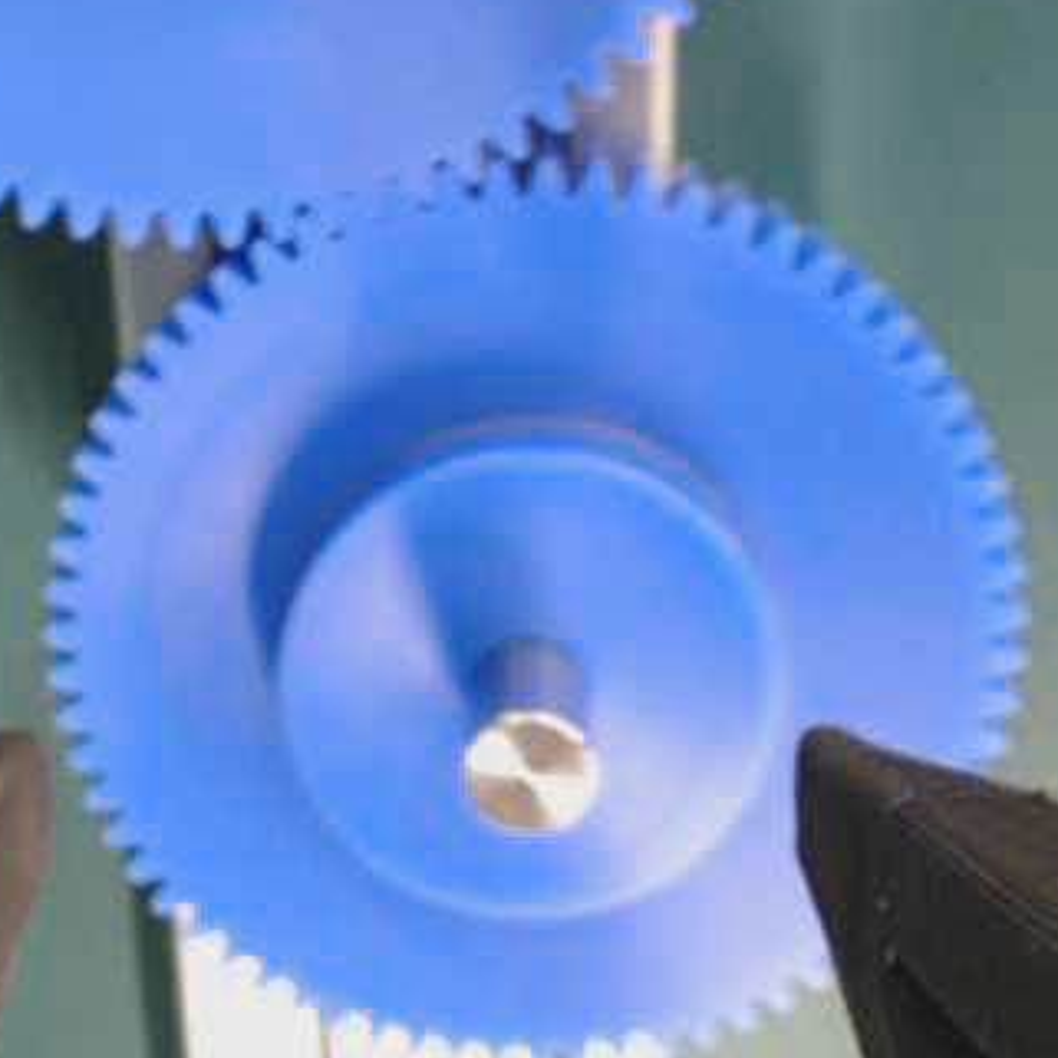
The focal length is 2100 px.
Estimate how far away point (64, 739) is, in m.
0.28
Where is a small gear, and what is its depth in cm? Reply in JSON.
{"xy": [525, 496], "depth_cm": 20.5}
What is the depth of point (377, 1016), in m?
0.24
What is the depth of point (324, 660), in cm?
21.2
